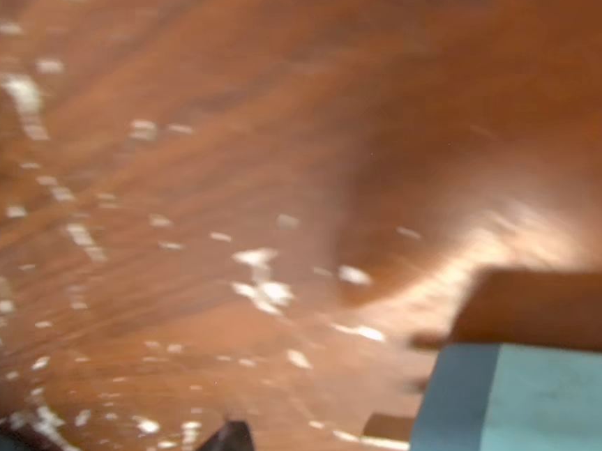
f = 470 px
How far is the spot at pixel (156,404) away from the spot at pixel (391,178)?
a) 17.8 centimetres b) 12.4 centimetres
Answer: b)
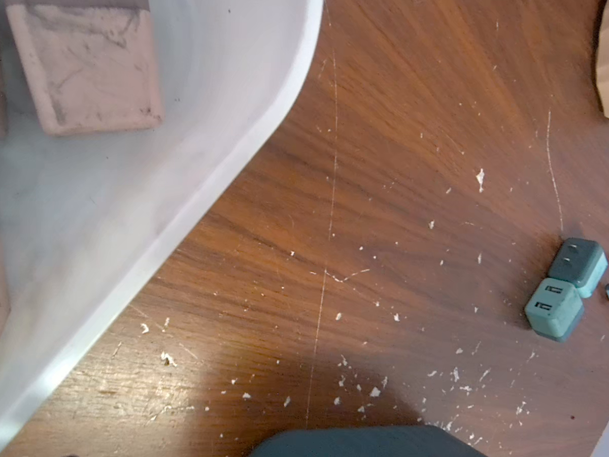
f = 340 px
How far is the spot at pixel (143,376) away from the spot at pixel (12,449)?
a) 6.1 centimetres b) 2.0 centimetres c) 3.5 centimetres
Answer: a)
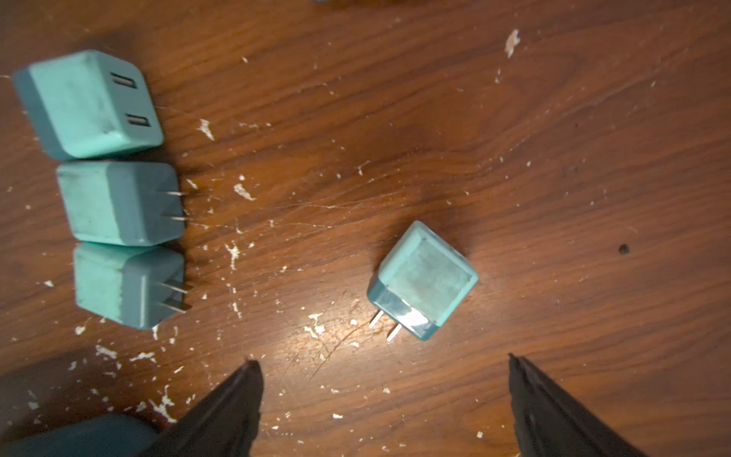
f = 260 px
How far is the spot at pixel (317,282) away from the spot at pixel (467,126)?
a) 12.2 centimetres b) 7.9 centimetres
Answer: a)
